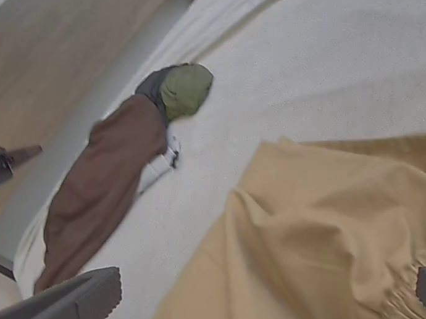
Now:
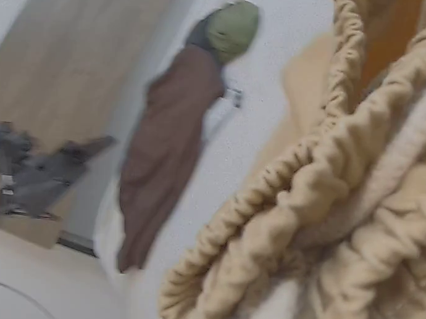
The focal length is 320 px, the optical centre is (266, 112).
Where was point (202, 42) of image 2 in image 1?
[153, 95]
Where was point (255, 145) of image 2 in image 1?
[182, 208]
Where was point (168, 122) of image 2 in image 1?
[107, 166]
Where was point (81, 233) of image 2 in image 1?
[2, 252]
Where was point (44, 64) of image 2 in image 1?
out of view
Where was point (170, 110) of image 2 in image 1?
[111, 155]
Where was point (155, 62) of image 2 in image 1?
[105, 100]
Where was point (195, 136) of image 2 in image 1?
[130, 186]
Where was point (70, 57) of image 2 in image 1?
[24, 75]
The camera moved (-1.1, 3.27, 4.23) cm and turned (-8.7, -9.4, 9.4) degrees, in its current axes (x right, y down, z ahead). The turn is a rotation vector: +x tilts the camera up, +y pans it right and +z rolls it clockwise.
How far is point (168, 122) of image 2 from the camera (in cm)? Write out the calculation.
In image 1: (107, 166)
Lens distortion: too large to triangulate
Depth ≈ 54.3 cm
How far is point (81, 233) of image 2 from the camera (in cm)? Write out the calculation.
In image 1: (2, 252)
Lens distortion: too large to triangulate
Depth ≈ 83.6 cm
